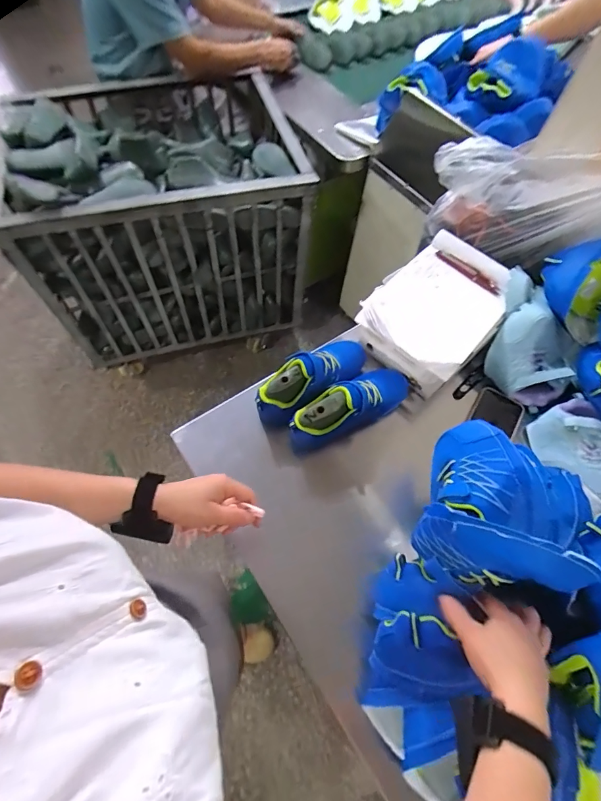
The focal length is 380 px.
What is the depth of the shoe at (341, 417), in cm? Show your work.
Edges: (289, 440), (407, 379)
Actual size across the view ≈ 22.7 cm
Apparent size = √((407 − 289)² + (440 − 379)²) = 133 px
Distance from the camera = focal length × actual size ÷ apparent size = 380 × 22.7 ÷ 133 = 64.9 cm
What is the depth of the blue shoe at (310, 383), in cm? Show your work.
Edges: (259, 417), (360, 344)
Actual size across the view ≈ 21.7 cm
Apparent size = √((360 − 259)² + (417 − 344)²) = 125 px
Distance from the camera = focal length × actual size ÷ apparent size = 380 × 21.7 ÷ 125 = 66.0 cm
